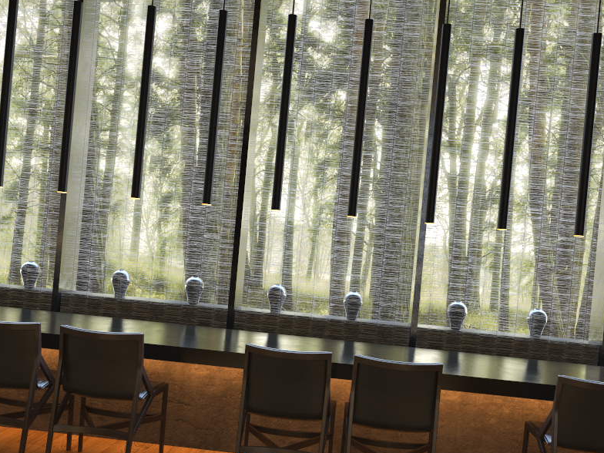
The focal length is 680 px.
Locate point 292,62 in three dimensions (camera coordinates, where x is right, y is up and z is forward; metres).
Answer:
(-0.06, 1.05, 4.43)

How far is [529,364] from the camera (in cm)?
456

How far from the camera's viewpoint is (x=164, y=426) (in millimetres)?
4063

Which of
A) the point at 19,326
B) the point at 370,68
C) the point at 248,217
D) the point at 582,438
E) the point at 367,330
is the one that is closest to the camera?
the point at 582,438

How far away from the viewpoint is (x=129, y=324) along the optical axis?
4.84 metres

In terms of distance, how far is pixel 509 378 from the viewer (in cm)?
393

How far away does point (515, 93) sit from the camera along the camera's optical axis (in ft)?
14.0

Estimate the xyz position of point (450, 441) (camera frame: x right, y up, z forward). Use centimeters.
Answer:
(93, -134, 421)

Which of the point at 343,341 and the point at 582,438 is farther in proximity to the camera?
the point at 343,341

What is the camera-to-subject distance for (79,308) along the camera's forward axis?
5.79 metres

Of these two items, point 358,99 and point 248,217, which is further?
point 248,217

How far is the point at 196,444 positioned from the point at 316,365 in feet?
4.31

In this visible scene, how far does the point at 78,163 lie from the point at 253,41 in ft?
5.90

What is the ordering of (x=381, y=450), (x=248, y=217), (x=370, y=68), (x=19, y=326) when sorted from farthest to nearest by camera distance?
(x=370, y=68), (x=248, y=217), (x=381, y=450), (x=19, y=326)

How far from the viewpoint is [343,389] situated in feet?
14.1

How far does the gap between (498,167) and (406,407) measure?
15.6 metres

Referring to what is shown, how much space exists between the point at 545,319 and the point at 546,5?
2.52 m

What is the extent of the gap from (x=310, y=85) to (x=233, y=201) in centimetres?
379

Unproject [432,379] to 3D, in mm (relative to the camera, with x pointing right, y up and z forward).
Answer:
(676, -791, 3491)

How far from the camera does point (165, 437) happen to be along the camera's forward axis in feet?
14.4

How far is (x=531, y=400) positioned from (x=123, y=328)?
8.85 feet

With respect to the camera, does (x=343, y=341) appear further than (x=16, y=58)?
No

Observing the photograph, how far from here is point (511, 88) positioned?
4283 mm
